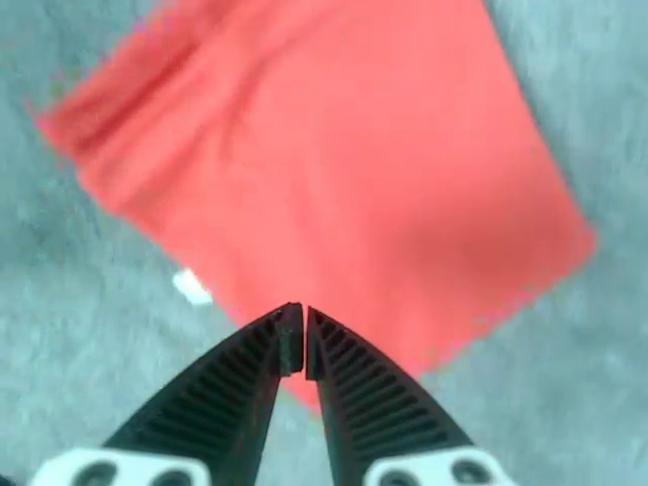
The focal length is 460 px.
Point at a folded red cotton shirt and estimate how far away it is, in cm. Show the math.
Location: (334, 172)
Edge pixels: (190, 269), (498, 40)
Apparent size = √((498 − 190)² + (269 − 40)²) = 384 px
Real size ≈ 15.9 cm
Distance = focal length × real size / apparent size = 460 × 15.9 / 384 = 19.0 cm
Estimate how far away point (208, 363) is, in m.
0.10
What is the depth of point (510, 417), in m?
0.24
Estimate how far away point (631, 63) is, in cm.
17.9
